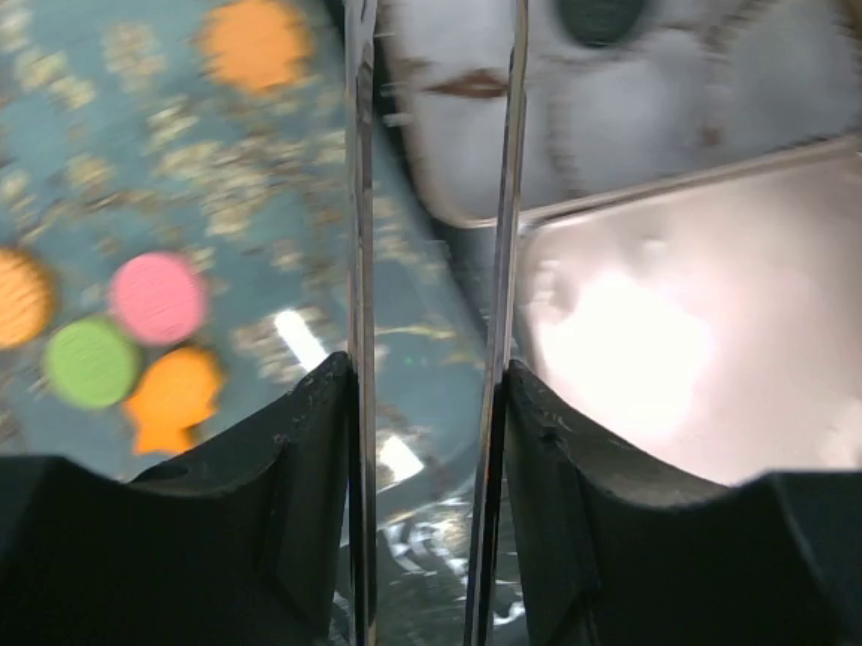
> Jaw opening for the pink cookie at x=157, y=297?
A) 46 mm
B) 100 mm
A) 46 mm
